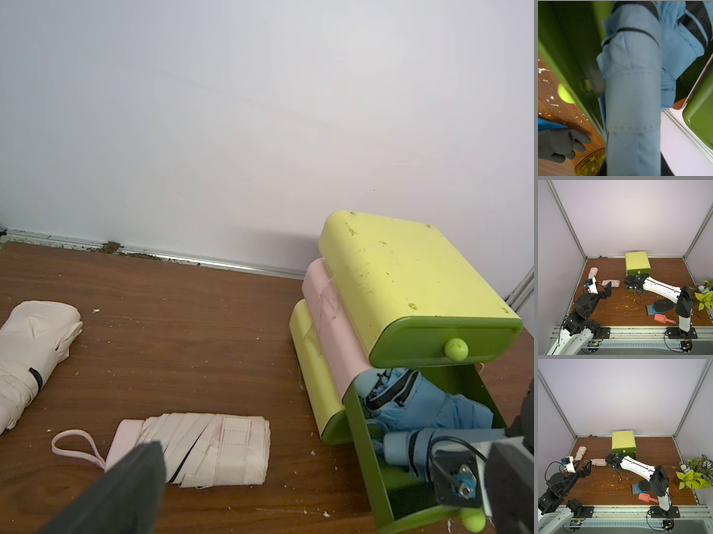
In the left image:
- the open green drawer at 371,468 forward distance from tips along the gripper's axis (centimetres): 13.7
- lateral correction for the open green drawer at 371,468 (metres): right 0.052
